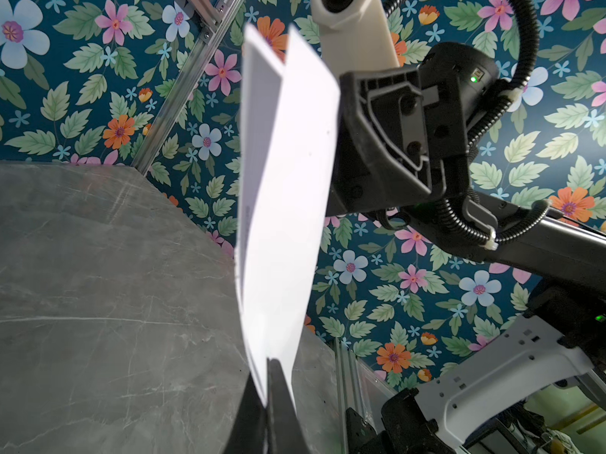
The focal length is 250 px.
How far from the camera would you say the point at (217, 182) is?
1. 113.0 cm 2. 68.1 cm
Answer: 2
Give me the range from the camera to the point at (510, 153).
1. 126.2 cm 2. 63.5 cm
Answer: 2
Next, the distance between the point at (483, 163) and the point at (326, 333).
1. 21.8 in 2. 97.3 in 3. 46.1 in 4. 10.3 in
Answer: 1
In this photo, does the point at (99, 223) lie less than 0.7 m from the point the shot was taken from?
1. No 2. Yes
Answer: 2
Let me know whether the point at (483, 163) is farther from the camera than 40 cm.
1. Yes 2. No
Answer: 1
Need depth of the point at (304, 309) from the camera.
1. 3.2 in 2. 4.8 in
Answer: 2
